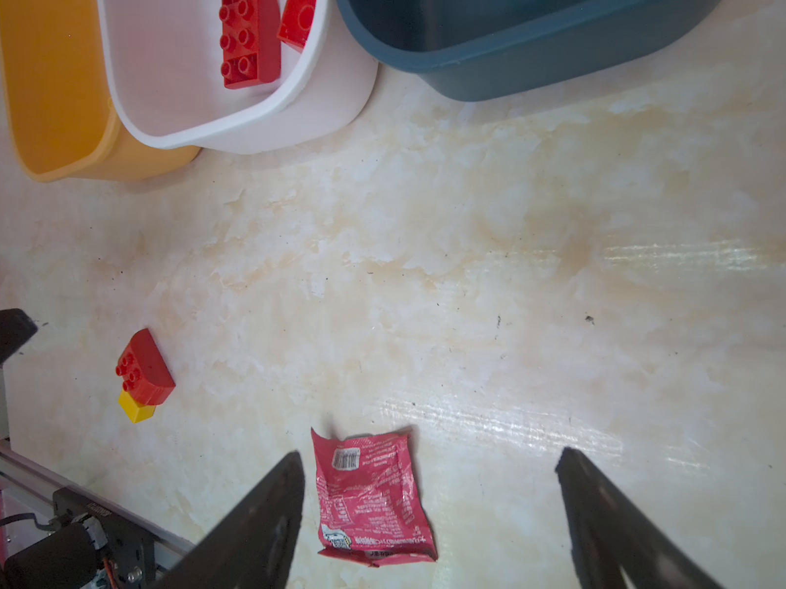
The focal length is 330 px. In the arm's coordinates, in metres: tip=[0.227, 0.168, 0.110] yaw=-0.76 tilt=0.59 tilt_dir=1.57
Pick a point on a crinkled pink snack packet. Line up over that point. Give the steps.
Crinkled pink snack packet: pixel (373, 522)
Where the gripper would land: (502, 369)
Error right in the image ~ -0.077 m
Error up in the image ~ -0.096 m
Image right, in the arm's axes = (cos(yaw), sin(yaw)) = (cos(-0.76), sin(-0.76)) = (0.725, -0.689)
Image up, in the arm's axes = (-sin(yaw), cos(yaw)) = (0.689, 0.725)
Move = error right * image right + error up * image up = -0.077 * (0.725, -0.689) + (-0.096) * (0.689, 0.725) = (-0.122, -0.017) m
Goal = tip + move = (0.227, 0.168) + (-0.122, -0.017) = (0.105, 0.151) m
Length of the move = sqrt((-0.122)**2 + (-0.017)**2) = 0.123 m
Lined up before moving (within 0.02 m)? 0.123 >= 0.02, so no
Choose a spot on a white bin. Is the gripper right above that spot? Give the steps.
White bin: pixel (176, 105)
Where the gripper would land: (502, 369)
Error right in the image ~ -0.211 m
Error up in the image ~ 0.155 m
Image right, in the arm's axes = (cos(yaw), sin(yaw)) = (cos(-0.76), sin(-0.76)) = (0.725, -0.689)
Image up, in the arm's axes = (-sin(yaw), cos(yaw)) = (0.689, 0.725)
Move = error right * image right + error up * image up = -0.211 * (0.725, -0.689) + 0.155 * (0.689, 0.725) = (-0.046, 0.258) m
Goal = tip + move = (0.227, 0.168) + (-0.046, 0.258) = (0.181, 0.426) m
Length of the move = sqrt((-0.046)**2 + 0.258**2) = 0.262 m
Lined up (within 0.02 m)? 0.262 >= 0.02, so no
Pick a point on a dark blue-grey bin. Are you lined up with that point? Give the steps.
Dark blue-grey bin: pixel (487, 50)
Where the gripper would land: (502, 369)
Error right in the image ~ 0.009 m (measured parallel to the ground, though from here the point appears left of the landing spot)
Error up in the image ~ 0.123 m
Image right, in the arm's axes = (cos(yaw), sin(yaw)) = (cos(-0.76), sin(-0.76)) = (0.725, -0.689)
Image up, in the arm's axes = (-sin(yaw), cos(yaw)) = (0.689, 0.725)
Move = error right * image right + error up * image up = 0.009 * (0.725, -0.689) + 0.123 * (0.689, 0.725) = (0.091, 0.083) m
Goal = tip + move = (0.227, 0.168) + (0.091, 0.083) = (0.318, 0.251) m
Length of the move = sqrt(0.091**2 + 0.083**2) = 0.123 m
Lined up (within 0.02 m)? 0.123 >= 0.02, so no
